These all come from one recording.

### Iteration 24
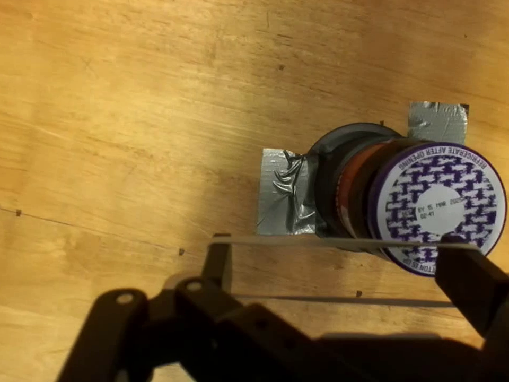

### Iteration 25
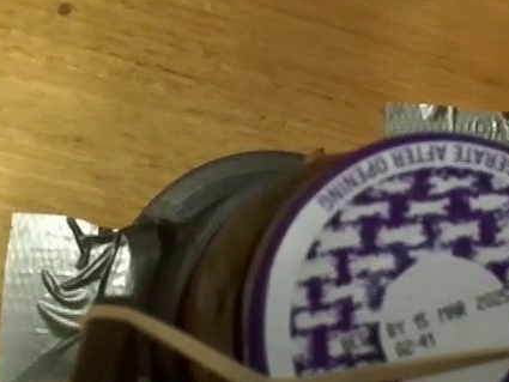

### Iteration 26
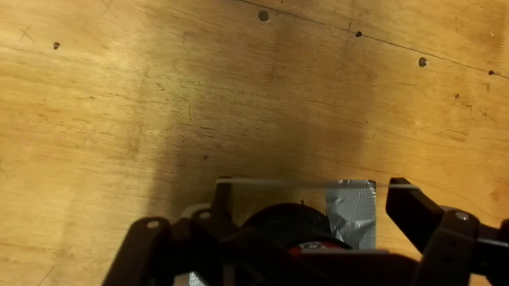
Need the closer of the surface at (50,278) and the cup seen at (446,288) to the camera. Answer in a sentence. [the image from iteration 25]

The nearer to the camera, of the surface at (50,278) and the cup seen at (446,288), is the cup seen at (446,288).

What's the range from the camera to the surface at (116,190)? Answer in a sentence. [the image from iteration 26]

The depth of the surface at (116,190) is 0.231 m.

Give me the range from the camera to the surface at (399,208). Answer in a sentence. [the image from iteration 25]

From the lens, the surface at (399,208) is about 0.143 m away.

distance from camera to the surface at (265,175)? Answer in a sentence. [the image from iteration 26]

In camera coordinates, the surface at (265,175) has a depth of 0.252 m.

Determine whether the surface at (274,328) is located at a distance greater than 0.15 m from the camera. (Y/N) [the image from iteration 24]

N

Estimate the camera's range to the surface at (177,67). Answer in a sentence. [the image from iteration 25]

The distance between the lens and the surface at (177,67) is 0.278 m.

